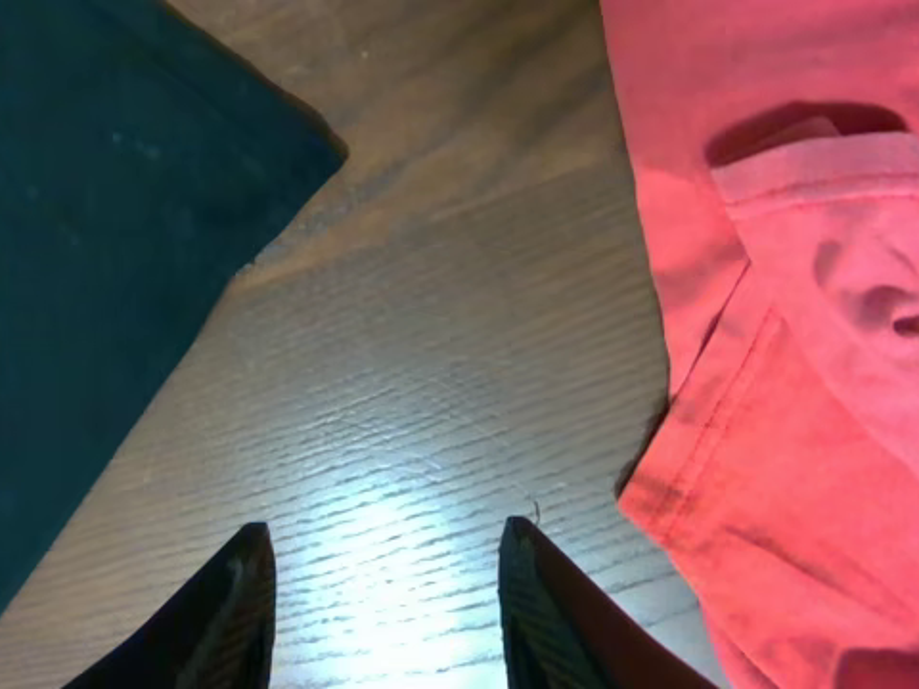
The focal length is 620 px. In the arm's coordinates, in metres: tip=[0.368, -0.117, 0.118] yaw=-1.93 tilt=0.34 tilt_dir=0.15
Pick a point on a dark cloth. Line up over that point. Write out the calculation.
Dark cloth: at (46, 169)
Where the gripper would land: (446, 395)
Error right in the image: about -0.154 m
Error up in the image: about 0.081 m
Image right, in the arm's axes = (cos(yaw), sin(yaw)) = (cos(-1.93), sin(-1.93)) = (-0.352, -0.936)
Image up, in the arm's axes = (-sin(yaw), cos(yaw)) = (0.936, -0.352)
Move = error right * image right + error up * image up = -0.154 * (-0.352, -0.936) + 0.081 * (0.936, -0.352) = (0.130, 0.116) m
Target = tip + move = (0.368, -0.117) + (0.130, 0.116) = (0.498, -0.001) m
Distance to move = sqrt(0.130^2 + 0.116^2) = 0.174 m
Lined up already (within 0.02 m)? 0.174 >= 0.02, so no
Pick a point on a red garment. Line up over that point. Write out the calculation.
Red garment: at (812, 108)
Where the gripper would land: (446, 395)
Error right in the image: about 0.106 m
Error up in the image: about 0.093 m
Image right, in the arm's axes = (cos(yaw), sin(yaw)) = (cos(-1.93), sin(-1.93)) = (-0.352, -0.936)
Image up, in the arm's axes = (-sin(yaw), cos(yaw)) = (0.936, -0.352)
Move = error right * image right + error up * image up = 0.106 * (-0.352, -0.936) + 0.093 * (0.936, -0.352) = (0.050, -0.132) m
Target = tip + move = (0.368, -0.117) + (0.050, -0.132) = (0.418, -0.249) m
Distance to move = sqrt(0.050^2 + (-0.132)^2) = 0.141 m
Lined up already (within 0.02 m)? 0.141 >= 0.02, so no
